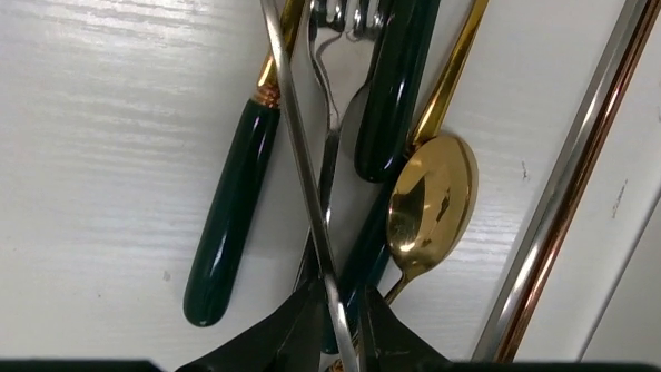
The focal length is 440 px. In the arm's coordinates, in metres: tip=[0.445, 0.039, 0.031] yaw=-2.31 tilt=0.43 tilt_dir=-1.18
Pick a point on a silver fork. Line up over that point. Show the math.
Silver fork: pixel (347, 12)
Where the gripper would land: (337, 287)
Gap right in the picture ≈ 0.005 m
Gap up in the picture ≈ 0.085 m
Picture right, in the arm's axes = (cos(yaw), sin(yaw)) = (cos(-2.31), sin(-2.31)) = (-0.674, -0.739)
Picture up, in the arm's axes = (-sin(yaw), cos(yaw)) = (0.739, -0.674)
Move = gap right × picture right + gap up × picture up = 0.005 × (-0.674, -0.739) + 0.085 × (0.739, -0.674) = (0.059, -0.061) m
Goal = tip + move = (0.445, 0.039) + (0.059, -0.061) = (0.504, -0.022) m
Distance to move = √(0.059² + (-0.061)²) = 0.085 m
Already lined up (within 0.02 m)? 0.085 ≥ 0.02, so no
